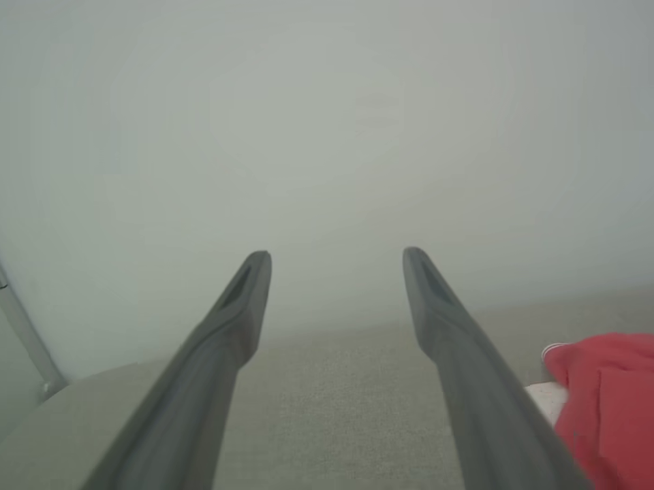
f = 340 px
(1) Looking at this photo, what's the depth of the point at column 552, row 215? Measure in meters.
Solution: 0.526 m from the camera.
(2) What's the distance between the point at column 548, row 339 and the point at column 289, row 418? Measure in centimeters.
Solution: Close to 28.2 cm.
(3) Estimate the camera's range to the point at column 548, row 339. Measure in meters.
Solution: Estimated at 0.346 m.
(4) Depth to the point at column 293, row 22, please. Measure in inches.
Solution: The camera is 17.8 in from the point at column 293, row 22.
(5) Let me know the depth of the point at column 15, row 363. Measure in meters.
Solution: About 0.594 m.
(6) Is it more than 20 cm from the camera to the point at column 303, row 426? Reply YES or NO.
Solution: YES
